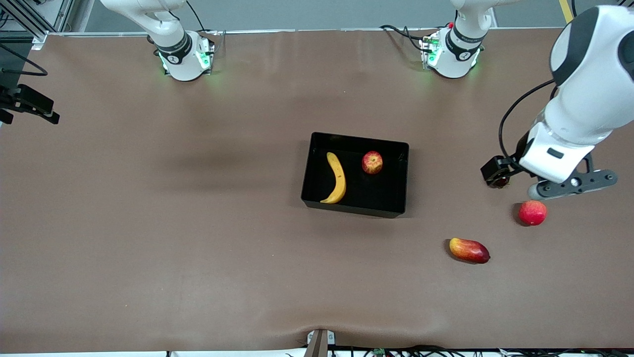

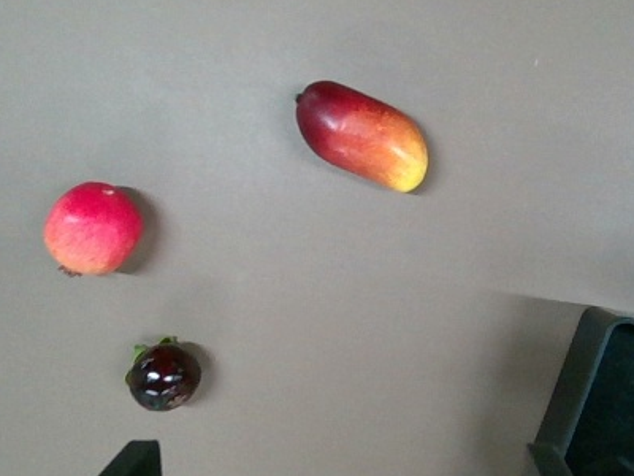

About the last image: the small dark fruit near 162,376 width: 5.9 centimeters
